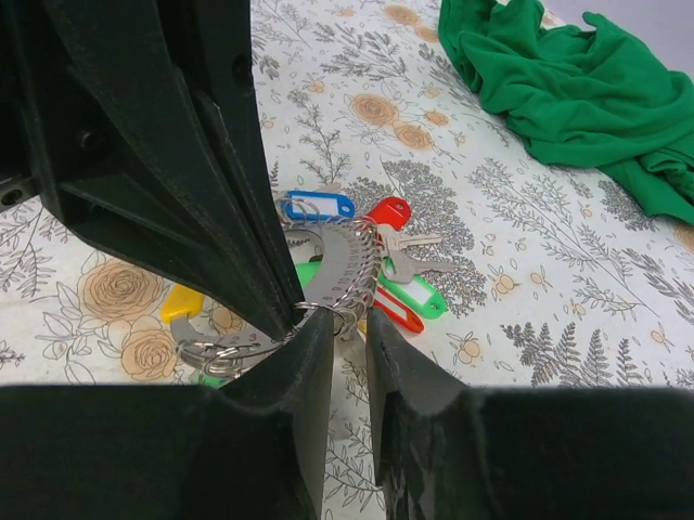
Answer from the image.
If tape were laid horizontally from the left edge of the picture, which would it reach only using more tape, the yellow handle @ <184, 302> or the red key @ <394, 211>?
Options: the red key | the yellow handle
Answer: the red key
Wedging a spacer between the red key @ <394, 211> and the yellow handle, should it be placed just left or right of the yellow handle in the image?
Options: left | right
Answer: right
